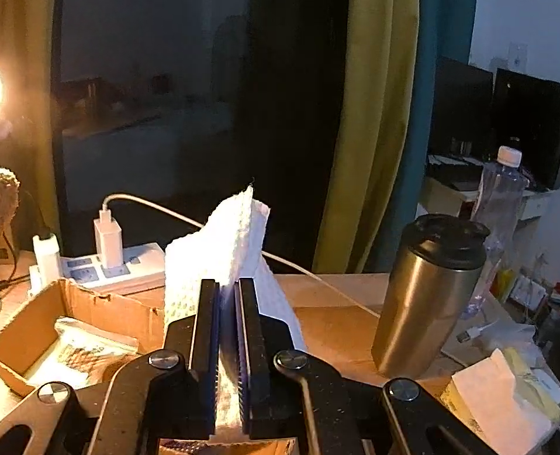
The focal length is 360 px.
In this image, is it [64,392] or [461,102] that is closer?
[64,392]

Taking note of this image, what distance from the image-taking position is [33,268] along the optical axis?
1.276 feet

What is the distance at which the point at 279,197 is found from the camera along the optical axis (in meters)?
1.003

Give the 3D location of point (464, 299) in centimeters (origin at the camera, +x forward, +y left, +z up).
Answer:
(30.2, -17.4, -6.9)

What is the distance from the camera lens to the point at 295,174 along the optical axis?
994 mm

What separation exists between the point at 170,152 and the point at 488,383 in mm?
759

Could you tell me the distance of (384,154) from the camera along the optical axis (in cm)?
91.2

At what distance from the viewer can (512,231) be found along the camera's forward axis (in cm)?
40.1

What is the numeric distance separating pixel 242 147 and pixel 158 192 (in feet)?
0.786

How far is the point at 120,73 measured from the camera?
25.44 inches

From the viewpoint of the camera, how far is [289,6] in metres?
0.803

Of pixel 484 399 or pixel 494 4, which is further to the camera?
pixel 494 4

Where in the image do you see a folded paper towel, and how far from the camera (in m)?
(224, 244), 0.137 m

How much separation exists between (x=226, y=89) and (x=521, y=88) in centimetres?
139.4

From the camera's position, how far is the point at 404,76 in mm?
838

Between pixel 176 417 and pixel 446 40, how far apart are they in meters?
1.514

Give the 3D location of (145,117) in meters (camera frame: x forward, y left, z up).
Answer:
(0.723, 0.292, 0.241)

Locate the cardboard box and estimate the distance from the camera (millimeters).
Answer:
(37, 326), 294 millimeters

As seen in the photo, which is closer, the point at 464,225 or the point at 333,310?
the point at 464,225
